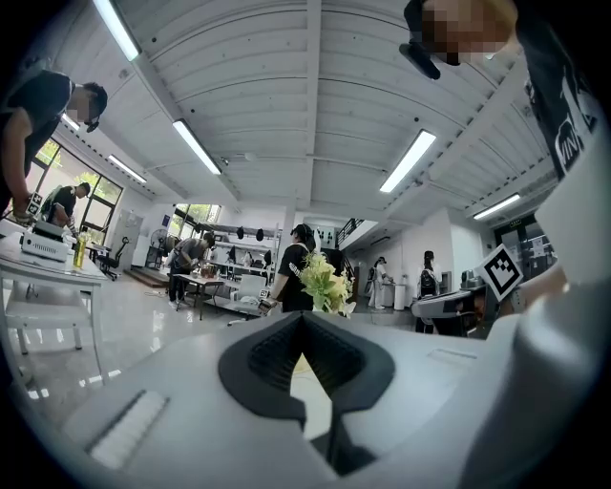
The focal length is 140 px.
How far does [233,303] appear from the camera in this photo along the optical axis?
7.142 ft

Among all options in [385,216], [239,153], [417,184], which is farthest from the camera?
[385,216]

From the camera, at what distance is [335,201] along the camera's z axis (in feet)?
12.045

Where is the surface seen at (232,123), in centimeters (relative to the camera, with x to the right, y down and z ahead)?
(-108.6, -183.7, 171.1)

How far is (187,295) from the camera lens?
89.73 inches

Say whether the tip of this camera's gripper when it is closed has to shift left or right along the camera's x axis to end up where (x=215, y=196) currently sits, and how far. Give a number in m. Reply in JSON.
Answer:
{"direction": "left", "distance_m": 2.696}

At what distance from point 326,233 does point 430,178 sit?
3.768 metres

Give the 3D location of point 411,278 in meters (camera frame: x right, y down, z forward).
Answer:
(3.453, 1.138, 3.863)

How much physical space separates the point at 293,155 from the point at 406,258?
15.285ft

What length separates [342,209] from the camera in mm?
3757

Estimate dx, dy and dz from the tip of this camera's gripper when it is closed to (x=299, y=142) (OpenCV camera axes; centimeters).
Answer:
(-6.8, -168.1, 195.9)

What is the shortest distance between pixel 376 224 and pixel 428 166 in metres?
2.360

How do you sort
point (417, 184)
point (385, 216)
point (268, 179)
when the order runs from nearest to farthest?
point (417, 184), point (268, 179), point (385, 216)

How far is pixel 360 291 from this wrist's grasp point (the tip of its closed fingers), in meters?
5.659

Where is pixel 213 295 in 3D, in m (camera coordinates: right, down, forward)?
(-1.812, 1.074, 2.545)

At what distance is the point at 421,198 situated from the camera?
2779 millimetres

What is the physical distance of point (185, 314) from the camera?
2.038 meters

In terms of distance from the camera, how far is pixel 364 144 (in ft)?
6.226

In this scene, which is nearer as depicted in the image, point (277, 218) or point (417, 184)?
point (417, 184)

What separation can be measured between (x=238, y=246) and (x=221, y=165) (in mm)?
1847

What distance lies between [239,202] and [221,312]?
294.3 centimetres

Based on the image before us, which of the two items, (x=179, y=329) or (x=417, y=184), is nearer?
(x=179, y=329)

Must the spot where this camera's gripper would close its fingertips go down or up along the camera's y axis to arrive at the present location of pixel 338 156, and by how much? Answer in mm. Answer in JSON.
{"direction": "up", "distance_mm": 1547}

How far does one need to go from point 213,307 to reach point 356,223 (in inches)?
196.09

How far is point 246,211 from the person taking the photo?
521.2 centimetres

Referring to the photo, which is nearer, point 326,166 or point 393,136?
point 393,136

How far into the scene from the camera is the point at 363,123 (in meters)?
1.557
